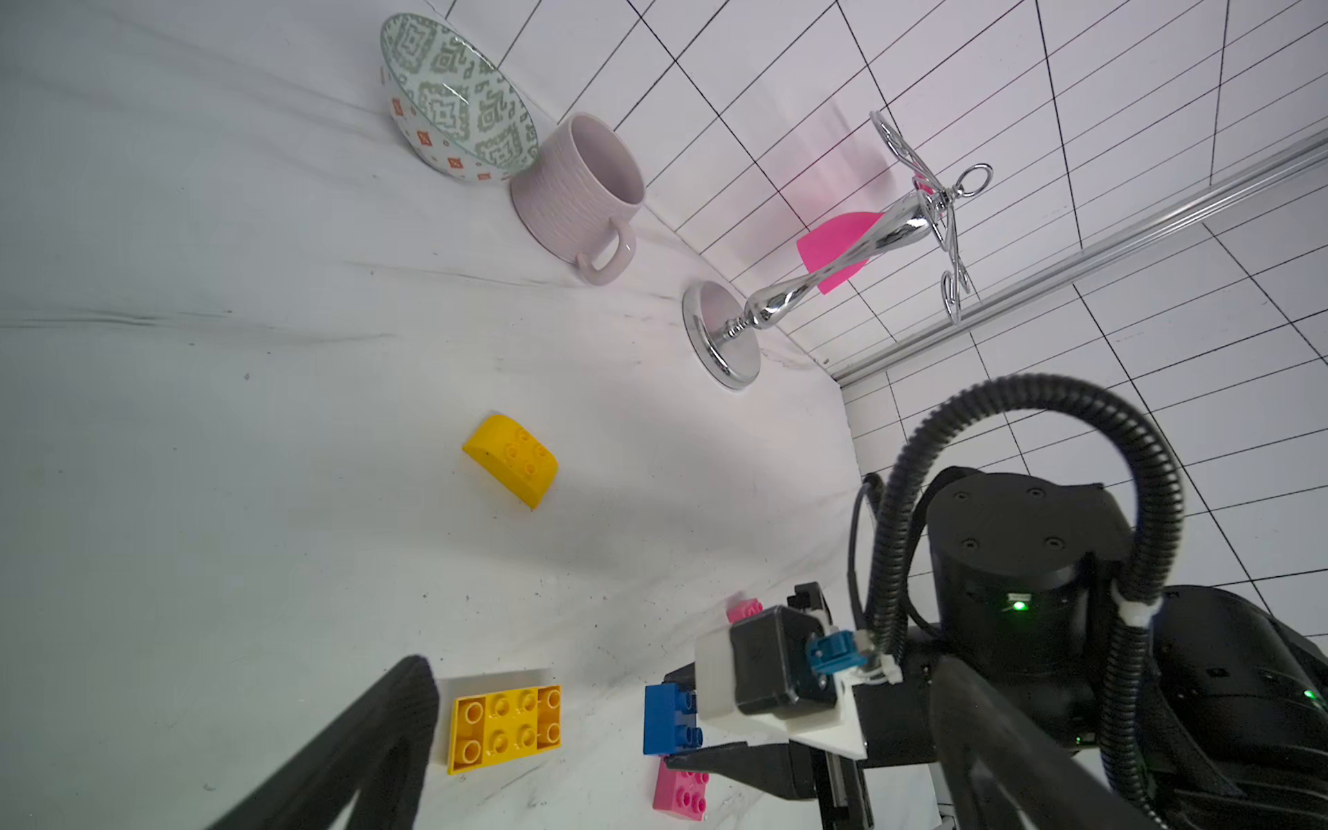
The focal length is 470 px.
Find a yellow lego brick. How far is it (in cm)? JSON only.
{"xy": [509, 454], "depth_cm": 31.5}
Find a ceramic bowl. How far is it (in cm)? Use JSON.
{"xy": [458, 111], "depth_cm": 38.7}
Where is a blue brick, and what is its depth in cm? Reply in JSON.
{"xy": [671, 704], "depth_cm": 25.9}
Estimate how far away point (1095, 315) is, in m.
0.772
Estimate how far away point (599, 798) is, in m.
0.301
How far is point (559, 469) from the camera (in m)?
0.365
